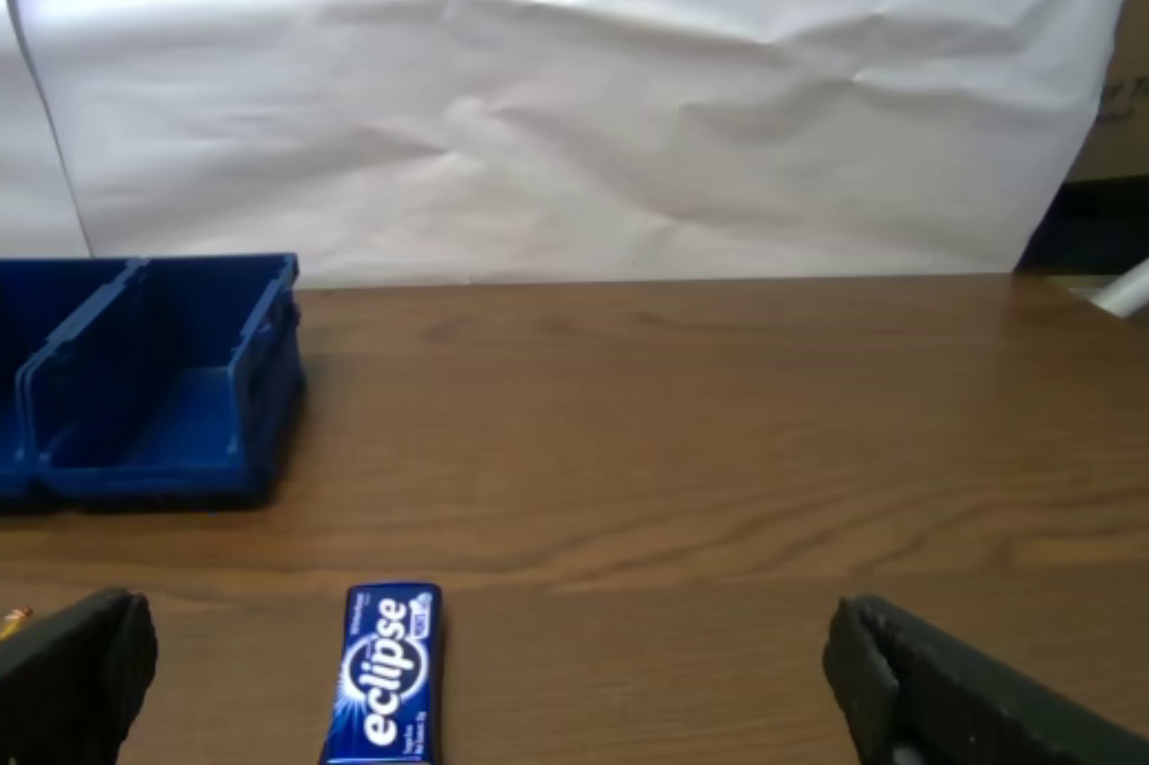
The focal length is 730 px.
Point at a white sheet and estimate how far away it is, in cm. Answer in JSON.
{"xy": [566, 120], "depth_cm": 54.5}
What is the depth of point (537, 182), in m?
0.569
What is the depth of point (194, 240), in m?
0.577
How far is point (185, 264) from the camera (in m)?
0.458
